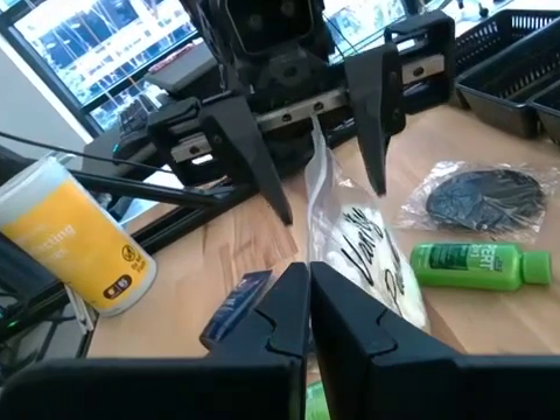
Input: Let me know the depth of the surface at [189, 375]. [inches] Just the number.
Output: 1.4
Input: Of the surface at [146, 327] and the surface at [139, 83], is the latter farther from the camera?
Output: yes
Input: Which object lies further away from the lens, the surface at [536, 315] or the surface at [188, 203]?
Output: surface at [188, 203]
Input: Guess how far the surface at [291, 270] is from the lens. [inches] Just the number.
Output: 3.9
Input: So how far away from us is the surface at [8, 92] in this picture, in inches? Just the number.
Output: 110.9
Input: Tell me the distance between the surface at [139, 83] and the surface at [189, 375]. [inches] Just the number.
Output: 135.6
